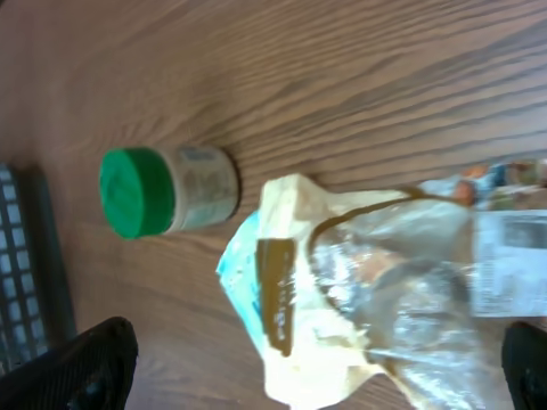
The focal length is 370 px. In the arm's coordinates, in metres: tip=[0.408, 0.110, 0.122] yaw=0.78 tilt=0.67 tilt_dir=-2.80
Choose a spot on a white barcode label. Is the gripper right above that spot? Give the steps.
White barcode label: at (524, 238)
Where the gripper would land: (464, 240)
Error right in the picture ≈ 0.028 m
Error up in the picture ≈ 0.005 m
Picture right, in the arm's axes = (cos(yaw), sin(yaw)) = (cos(0.78), sin(0.78)) = (0.711, 0.703)
Picture up, in the arm's axes = (-sin(yaw), cos(yaw)) = (-0.703, 0.711)
Move = error right × picture right + error up × picture up = 0.028 × (0.711, 0.703) + 0.005 × (-0.703, 0.711) = (0.016, 0.023) m
Goal = tip + move = (0.408, 0.110) + (0.016, 0.023) = (0.424, 0.133) m
Length of the move = √(0.016² + 0.023²) = 0.028 m
Lined up (within 0.02 m)? 0.028 ≥ 0.02, so no
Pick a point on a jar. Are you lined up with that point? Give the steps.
Jar: at (169, 188)
Where the gripper would land: (464, 240)
Error right in the picture ≈ -0.186 m
Error up in the picture ≈ 0.018 m
Picture right, in the arm's axes = (cos(yaw), sin(yaw)) = (cos(0.78), sin(0.78)) = (0.711, 0.703)
Picture up, in the arm's axes = (-sin(yaw), cos(yaw)) = (-0.703, 0.711)
Move = error right × picture right + error up × picture up = -0.186 × (0.711, 0.703) + 0.018 × (-0.703, 0.711) = (-0.145, -0.118) m
Goal = tip + move = (0.408, 0.110) + (-0.145, -0.118) = (0.263, -0.008) m
Length of the move = √((-0.145)² + (-0.118)²) = 0.187 m
Lined up (within 0.02 m)? 0.187 ≥ 0.02, so no
